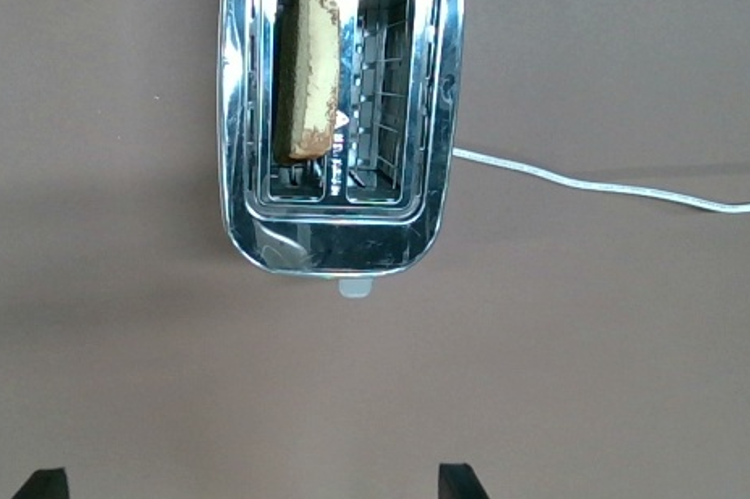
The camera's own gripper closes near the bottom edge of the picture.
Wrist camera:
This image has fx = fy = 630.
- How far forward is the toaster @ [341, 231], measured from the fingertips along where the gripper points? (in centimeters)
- approx. 26.0 cm
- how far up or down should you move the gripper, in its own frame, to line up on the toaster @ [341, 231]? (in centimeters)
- up 4.2 cm
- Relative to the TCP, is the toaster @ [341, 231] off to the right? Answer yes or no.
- yes
